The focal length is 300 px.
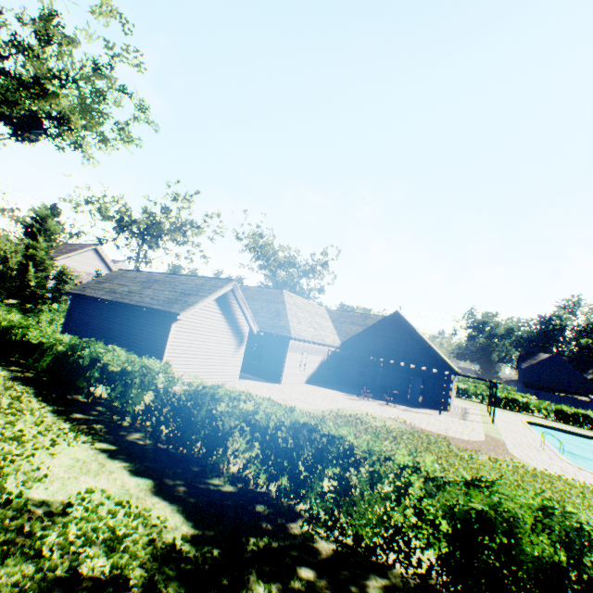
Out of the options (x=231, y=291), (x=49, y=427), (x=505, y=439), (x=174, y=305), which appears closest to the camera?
(x=49, y=427)

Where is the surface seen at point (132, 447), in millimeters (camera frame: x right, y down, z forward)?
(-3928, 3616, 7121)

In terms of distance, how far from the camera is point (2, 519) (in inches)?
146

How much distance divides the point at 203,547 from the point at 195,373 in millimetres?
10797

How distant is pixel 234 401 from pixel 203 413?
2.58 ft

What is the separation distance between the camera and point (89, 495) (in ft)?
15.9

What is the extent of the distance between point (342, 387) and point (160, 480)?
21.8 metres

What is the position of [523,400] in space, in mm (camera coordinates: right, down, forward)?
(27715, 12700, 36125)

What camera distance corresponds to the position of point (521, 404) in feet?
120

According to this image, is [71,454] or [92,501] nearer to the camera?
[92,501]

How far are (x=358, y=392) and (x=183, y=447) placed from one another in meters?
20.1

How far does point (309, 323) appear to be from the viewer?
27047 mm

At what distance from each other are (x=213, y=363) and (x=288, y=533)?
11.1 meters

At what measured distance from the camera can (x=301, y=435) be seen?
5781 mm

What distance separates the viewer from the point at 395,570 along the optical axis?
193 inches

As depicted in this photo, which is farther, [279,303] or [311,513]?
[279,303]

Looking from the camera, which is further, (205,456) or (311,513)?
(205,456)

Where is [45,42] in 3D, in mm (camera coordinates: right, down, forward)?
(-14185, -14395, 16781)

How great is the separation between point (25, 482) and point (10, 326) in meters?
12.7

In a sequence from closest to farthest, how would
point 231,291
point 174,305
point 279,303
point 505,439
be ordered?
point 174,305 → point 231,291 → point 505,439 → point 279,303

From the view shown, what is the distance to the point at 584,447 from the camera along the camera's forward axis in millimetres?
27641

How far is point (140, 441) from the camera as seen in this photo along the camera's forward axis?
7.54 meters

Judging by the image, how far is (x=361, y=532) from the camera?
4.60m
